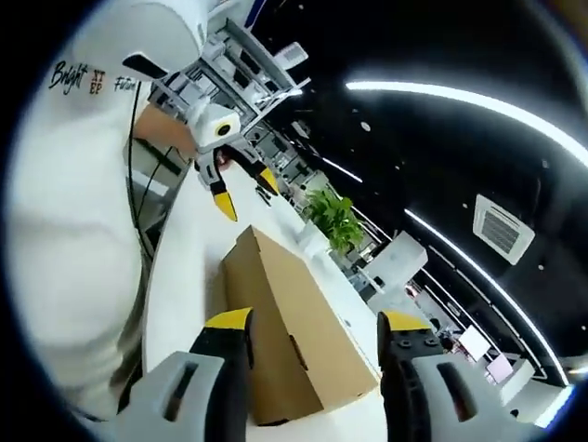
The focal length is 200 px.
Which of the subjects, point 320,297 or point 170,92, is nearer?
point 320,297

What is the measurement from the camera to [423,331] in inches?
2.62

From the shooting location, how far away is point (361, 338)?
56.4 centimetres

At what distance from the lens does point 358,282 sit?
13.046ft

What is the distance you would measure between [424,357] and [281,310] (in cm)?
16.4

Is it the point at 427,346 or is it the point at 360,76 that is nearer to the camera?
the point at 427,346

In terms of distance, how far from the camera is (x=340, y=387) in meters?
0.136

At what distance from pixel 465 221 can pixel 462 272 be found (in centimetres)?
211.5

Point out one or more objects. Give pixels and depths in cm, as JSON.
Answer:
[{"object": "potted plant", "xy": [333, 219], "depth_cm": 88.1}]

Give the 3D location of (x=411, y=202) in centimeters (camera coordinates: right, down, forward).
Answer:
(253.3, -41.3, 366.0)

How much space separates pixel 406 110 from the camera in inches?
79.04

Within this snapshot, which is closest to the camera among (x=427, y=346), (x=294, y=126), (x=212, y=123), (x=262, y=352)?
(x=427, y=346)

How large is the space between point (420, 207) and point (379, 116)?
2115mm

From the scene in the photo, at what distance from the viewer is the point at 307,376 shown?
0.415ft

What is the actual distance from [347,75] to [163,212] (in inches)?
125.85

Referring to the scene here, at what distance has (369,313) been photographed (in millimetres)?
963

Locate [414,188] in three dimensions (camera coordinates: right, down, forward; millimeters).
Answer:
(2309, -640, 3213)

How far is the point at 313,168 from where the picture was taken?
5484mm
